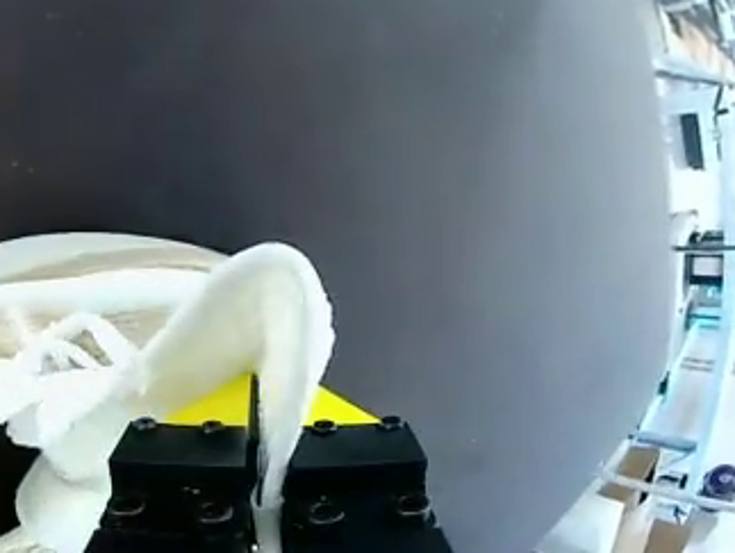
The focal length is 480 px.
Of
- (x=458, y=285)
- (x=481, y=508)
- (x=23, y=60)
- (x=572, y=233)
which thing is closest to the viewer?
(x=23, y=60)

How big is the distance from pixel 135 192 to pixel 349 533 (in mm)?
148

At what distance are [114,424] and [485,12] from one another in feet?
1.097

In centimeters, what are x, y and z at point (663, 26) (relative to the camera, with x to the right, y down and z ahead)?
(146.2, -105.1, 171.2)

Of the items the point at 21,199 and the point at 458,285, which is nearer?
the point at 21,199

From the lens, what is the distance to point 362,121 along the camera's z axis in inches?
9.26

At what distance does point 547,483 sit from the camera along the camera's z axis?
441 mm

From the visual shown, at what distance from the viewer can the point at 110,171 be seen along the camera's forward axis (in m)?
0.159

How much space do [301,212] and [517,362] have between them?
0.743 ft

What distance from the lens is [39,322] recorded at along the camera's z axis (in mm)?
118

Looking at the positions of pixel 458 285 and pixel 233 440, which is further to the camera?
pixel 458 285

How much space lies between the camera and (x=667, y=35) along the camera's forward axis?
1.765m

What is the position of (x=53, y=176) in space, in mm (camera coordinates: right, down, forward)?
(-114, -34, 145)

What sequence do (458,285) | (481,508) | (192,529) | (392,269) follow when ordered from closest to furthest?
(192,529) < (392,269) < (458,285) < (481,508)

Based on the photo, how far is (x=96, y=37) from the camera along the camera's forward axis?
146 mm

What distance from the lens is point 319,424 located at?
0.094 metres

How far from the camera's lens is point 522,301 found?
13.76 inches

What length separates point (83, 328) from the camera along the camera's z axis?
122mm

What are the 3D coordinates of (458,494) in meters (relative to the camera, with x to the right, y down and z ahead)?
(0.074, 0.166, 0.334)

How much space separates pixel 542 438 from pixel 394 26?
36.7cm

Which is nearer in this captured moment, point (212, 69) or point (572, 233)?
point (212, 69)

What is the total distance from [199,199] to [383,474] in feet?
0.463

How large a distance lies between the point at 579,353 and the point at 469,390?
7.15 inches
